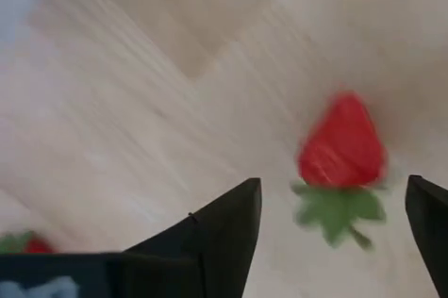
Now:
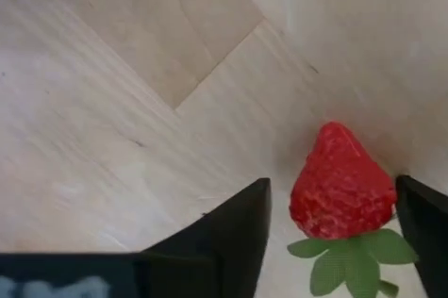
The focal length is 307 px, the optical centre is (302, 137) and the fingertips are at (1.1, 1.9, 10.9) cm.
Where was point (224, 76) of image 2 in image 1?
[237, 52]
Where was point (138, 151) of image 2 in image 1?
[160, 121]
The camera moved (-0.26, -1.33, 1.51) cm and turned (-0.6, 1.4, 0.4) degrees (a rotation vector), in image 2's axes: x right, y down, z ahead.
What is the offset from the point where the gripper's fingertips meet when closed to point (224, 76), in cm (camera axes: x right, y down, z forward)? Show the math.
Same point in image 1: (237, 52)
Lens distortion: small
With the camera's turn undone = (237, 52) rotated by (0.6, -1.4, -0.4) degrees = (228, 49)
Disparity in y = 49 - 76 = -27 px
Pixels from centre = 49 - 137 = -88 px
Depth = (focal length * move down - pixels from centre * move ahead) / disparity = (307 * (-1.33) - (-88) * 1.51) / (-27) = (-408.31 - (-132.88)) / (-27) = -275.43 / (-27) = 10.2 cm
Right of the camera = (x - centre x) * depth / focal length = (224 - 302) * 10.2 / 307 = -2.6 cm
Down from the camera = (y - centre y) * depth / focal length = (76 - 137) * 10.2 / 307 = -2.0 cm
From the fingertips = (right, down, depth) - fingertips = (-2.6, -2.0, 10.2) - (1.1, 1.9, 10.9) = (-3.7, -3.9, -0.7) cm
Between the fingers? no
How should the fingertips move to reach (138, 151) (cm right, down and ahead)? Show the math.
Same point in image 1: (160, 121)
Lens distortion: small
With the camera's turn undone = (160, 121) rotated by (0.6, -1.4, -0.4) degrees = (151, 119)
Disparity in y = 119 - 151 = -32 px
Pixels from centre = 119 - 137 = -18 px
Depth = (focal length * move down - pixels from centre * move ahead) / disparity = (307 * (-1.33) - (-18) * 1.51) / (-32) = (-408.31 - (-27.18)) / (-32) = -381.13 / (-32) = 11.9 cm
Right of the camera = (x - centre x) * depth / focal length = (138 - 302) * 11.9 / 307 = -6.4 cm
Down from the camera = (y - centre y) * depth / focal length = (151 - 137) * 11.9 / 307 = 0.5 cm
From the fingertips = (right, down, depth) - fingertips = (-6.4, 0.5, 11.9) - (1.1, 1.9, 10.9) = (-7.5, -1.4, 1.0) cm
Between the fingers? no
